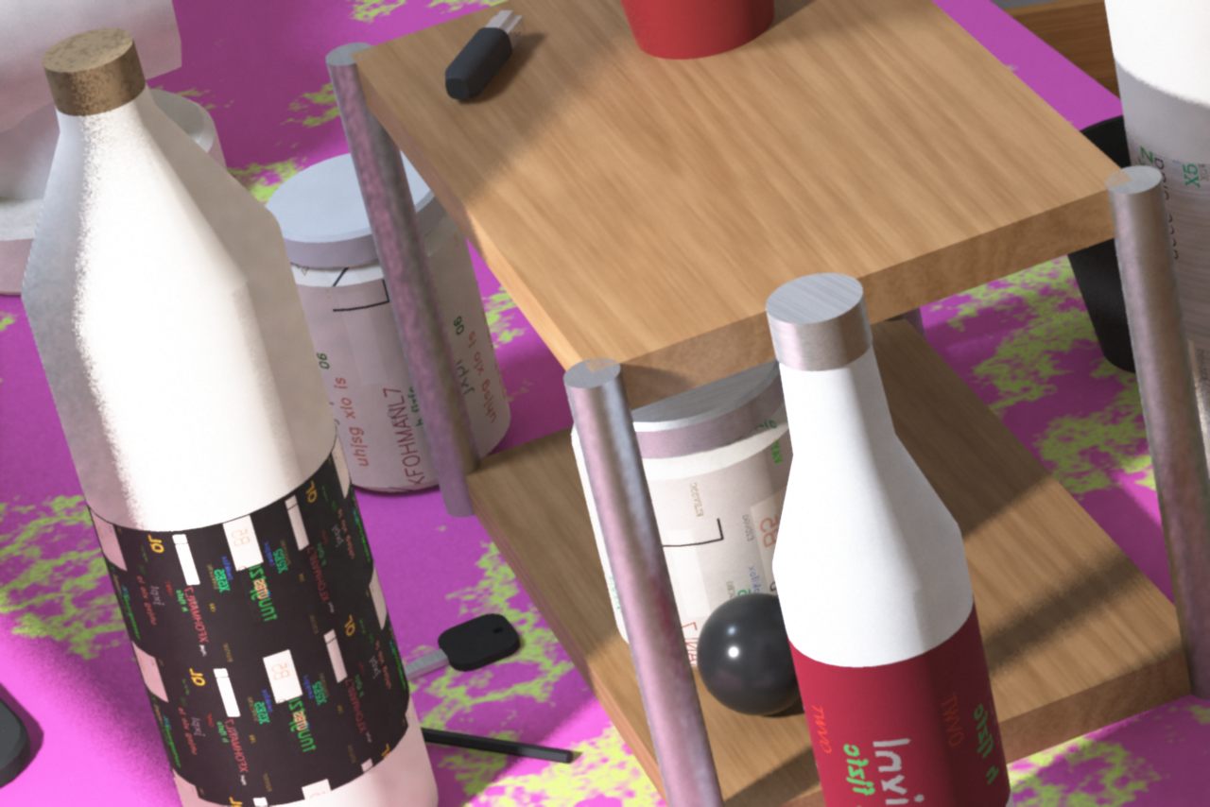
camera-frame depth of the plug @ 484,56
1.52 m
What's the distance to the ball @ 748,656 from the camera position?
1.45 m
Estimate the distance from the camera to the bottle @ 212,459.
1.38 m
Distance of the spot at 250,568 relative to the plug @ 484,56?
0.23 m
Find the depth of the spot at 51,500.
1.75 m
